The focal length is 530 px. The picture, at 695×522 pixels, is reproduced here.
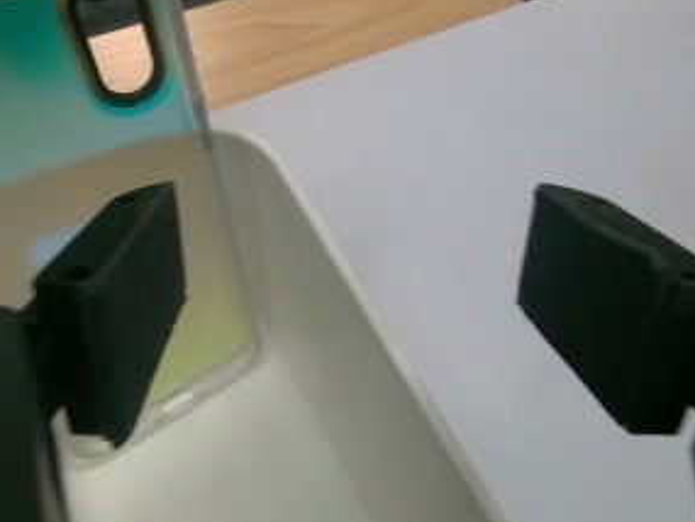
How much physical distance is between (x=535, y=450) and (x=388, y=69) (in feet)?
0.68

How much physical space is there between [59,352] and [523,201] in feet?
0.78

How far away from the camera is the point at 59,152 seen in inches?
4.76

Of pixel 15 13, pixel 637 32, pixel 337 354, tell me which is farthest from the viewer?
pixel 637 32

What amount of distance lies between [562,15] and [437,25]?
7.8cm

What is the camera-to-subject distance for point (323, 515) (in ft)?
0.60

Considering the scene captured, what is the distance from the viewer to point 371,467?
6.63 inches

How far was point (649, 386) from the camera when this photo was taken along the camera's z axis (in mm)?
86

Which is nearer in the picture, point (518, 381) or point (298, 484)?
point (298, 484)

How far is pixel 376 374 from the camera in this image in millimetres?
133

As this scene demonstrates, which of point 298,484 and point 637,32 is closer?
point 298,484

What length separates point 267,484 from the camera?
0.18 m

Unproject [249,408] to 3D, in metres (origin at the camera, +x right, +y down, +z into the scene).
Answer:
(-0.037, 0.055, 0.197)

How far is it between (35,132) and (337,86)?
195 millimetres

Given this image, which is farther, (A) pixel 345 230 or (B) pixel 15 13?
(A) pixel 345 230

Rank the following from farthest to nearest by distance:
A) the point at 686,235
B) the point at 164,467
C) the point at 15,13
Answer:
the point at 686,235, the point at 164,467, the point at 15,13

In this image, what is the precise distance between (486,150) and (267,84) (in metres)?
0.13

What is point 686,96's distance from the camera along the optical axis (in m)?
0.33

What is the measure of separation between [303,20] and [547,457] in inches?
11.12

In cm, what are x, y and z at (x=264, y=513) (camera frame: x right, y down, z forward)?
(-2.9, 8.8, 18.1)

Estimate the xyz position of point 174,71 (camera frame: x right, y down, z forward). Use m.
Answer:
(-0.041, -0.045, 0.124)

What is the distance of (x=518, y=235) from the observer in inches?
10.21

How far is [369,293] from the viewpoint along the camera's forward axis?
231 millimetres
